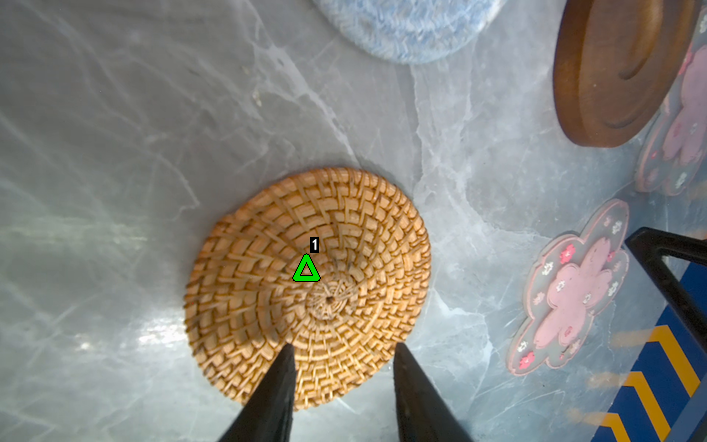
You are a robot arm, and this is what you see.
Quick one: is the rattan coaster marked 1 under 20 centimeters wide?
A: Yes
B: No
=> A
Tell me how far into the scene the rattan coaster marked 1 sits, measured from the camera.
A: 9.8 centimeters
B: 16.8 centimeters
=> A
